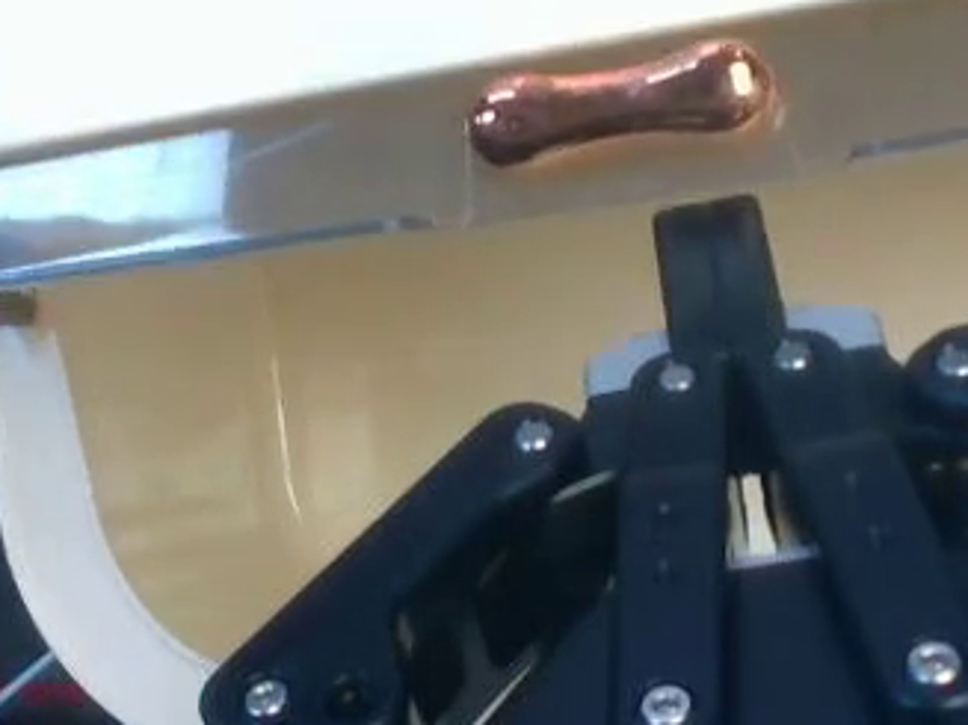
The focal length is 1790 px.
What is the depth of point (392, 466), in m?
0.54
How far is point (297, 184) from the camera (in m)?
0.27
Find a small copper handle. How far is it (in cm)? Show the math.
Position in the image: (708, 87)
Edges: (470, 126), (771, 78)
Size in the image = √((771 − 470)² + (126 − 78)²) = 305 px
Physical size ≈ 4.2 cm
Distance = focal length × physical size ÷ size in the image = 1790 × 4.2 ÷ 305 = 24.6 cm
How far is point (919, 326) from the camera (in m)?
0.50
